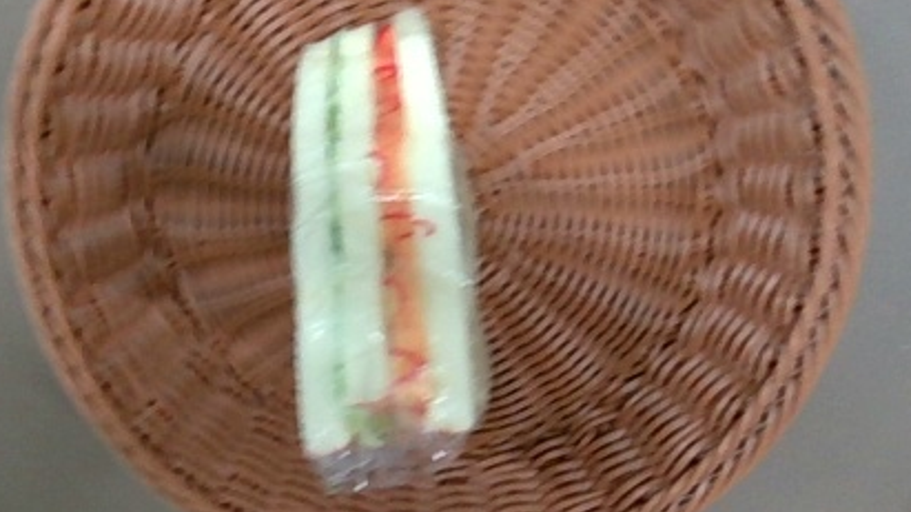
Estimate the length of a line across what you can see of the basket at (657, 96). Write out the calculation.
True size ≈ 28.5 cm
Edge pixels: (9, 168), (867, 168)
Apparent size = 867 − 9 = 858 px
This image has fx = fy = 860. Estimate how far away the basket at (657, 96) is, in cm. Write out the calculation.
Distance from the camera = focal length × true size ÷ apparent size = 860 × 28.5 ÷ 858 = 28.6 cm
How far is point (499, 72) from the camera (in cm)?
30.9
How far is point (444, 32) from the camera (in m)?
0.308
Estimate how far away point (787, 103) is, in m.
0.282
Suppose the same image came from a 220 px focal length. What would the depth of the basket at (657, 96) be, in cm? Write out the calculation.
Distance from the camera = focal length × true size ÷ apparent size = 220 × 28.5 ÷ 858 = 7.3 cm
